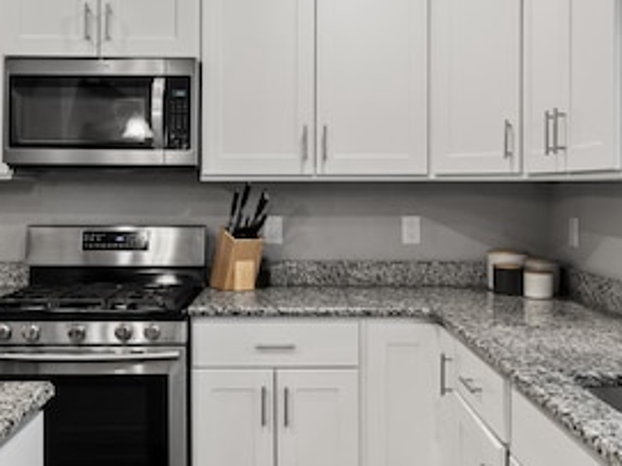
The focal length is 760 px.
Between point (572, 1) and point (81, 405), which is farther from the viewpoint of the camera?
point (81, 405)

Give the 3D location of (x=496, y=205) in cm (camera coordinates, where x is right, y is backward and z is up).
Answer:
(81, -331, 12)

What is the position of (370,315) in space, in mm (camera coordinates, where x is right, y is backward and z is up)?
(210, -2704, -288)

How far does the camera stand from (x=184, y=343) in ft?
8.67

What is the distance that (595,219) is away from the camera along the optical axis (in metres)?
2.79

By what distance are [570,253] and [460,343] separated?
91cm

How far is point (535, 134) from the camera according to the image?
2.47 meters

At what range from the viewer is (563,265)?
310cm

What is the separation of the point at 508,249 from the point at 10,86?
2136mm

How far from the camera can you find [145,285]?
3.10 m

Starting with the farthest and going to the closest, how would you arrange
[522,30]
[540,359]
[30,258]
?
1. [30,258]
2. [522,30]
3. [540,359]

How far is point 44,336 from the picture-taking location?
2.59 metres

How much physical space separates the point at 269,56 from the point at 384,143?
55 cm

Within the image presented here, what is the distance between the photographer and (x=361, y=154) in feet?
9.60

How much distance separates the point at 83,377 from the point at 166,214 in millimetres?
877

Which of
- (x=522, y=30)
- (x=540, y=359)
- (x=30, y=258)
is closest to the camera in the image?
(x=540, y=359)

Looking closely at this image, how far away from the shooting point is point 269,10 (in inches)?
113

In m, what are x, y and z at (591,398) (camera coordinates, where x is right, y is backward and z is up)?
(0.55, -1.51, -0.32)

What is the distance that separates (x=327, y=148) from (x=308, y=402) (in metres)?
0.95

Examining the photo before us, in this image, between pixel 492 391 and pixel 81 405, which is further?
pixel 81 405

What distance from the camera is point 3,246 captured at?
10.6ft

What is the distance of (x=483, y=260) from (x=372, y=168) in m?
0.72

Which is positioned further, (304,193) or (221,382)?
(304,193)
